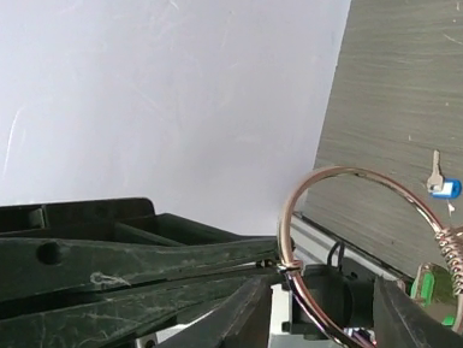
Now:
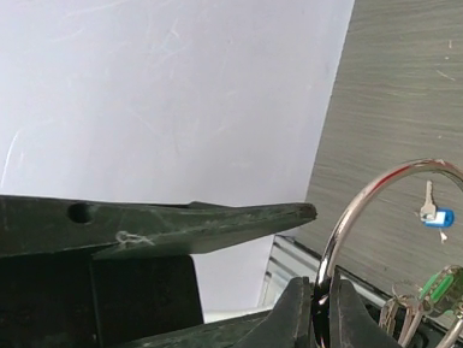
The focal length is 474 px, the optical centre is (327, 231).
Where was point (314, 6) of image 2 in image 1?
out of view
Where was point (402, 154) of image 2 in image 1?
[408, 124]
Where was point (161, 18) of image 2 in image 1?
out of view
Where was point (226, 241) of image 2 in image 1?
moved
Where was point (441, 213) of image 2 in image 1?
[449, 184]
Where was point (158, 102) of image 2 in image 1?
[159, 77]
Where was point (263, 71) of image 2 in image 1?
[266, 42]
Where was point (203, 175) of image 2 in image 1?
[208, 150]
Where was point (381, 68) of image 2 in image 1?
[387, 34]
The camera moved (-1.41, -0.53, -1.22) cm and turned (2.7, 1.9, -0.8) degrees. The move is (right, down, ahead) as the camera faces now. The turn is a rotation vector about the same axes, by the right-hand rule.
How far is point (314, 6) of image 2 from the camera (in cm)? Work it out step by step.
Match in image 1: out of view, so can't triangulate
Depth ≈ 79.9 cm
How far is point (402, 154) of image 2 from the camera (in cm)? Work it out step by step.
Match in image 1: (408, 124)
Lens distortion: small
With the camera's turn undone = (408, 124) rotated by (-2.7, -1.9, 0.8) degrees = (393, 149)
Parallax in x = 393 - 402 = -9 px, too small to triangulate
Depth ≈ 64.5 cm
